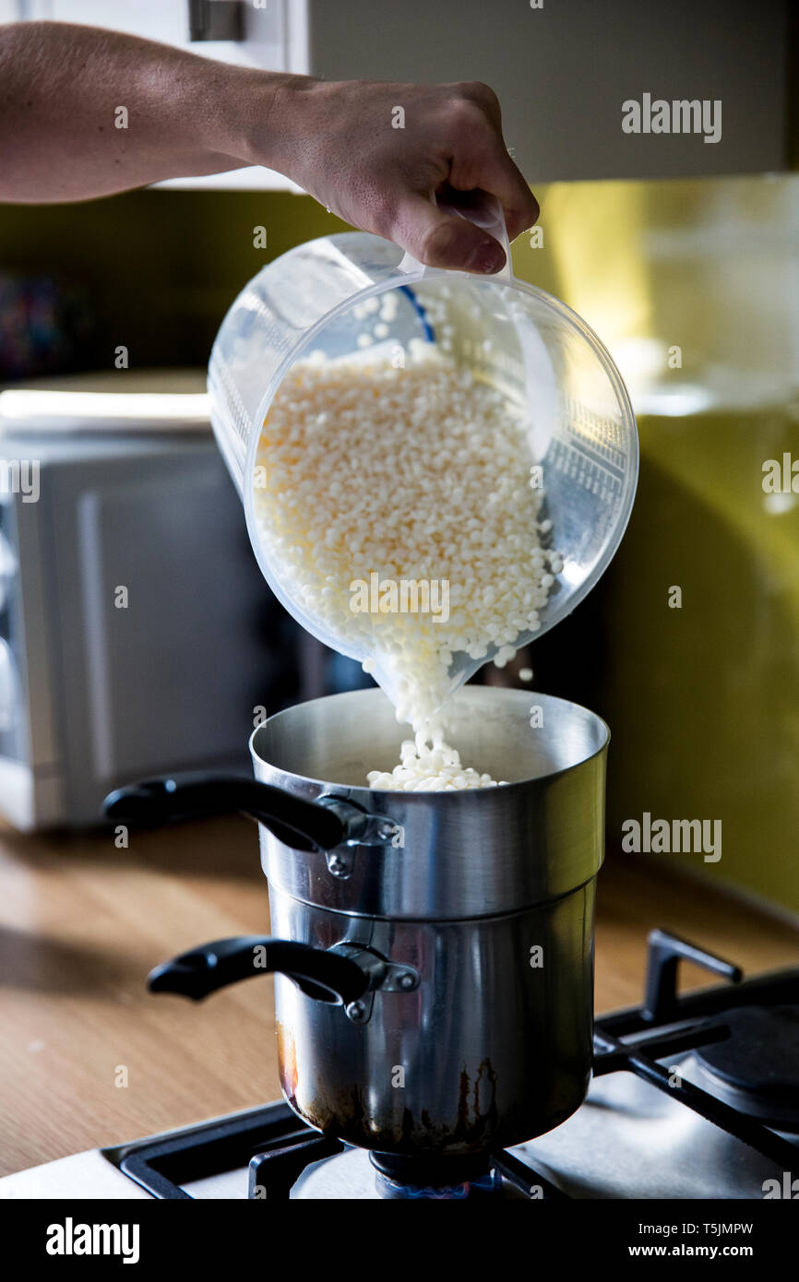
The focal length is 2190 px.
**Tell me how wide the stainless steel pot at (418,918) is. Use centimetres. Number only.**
18.2

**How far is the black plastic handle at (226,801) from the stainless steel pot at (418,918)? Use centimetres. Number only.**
9.7

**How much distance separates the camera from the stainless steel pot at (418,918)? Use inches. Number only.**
34.4

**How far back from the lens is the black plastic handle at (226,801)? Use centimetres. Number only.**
83.5

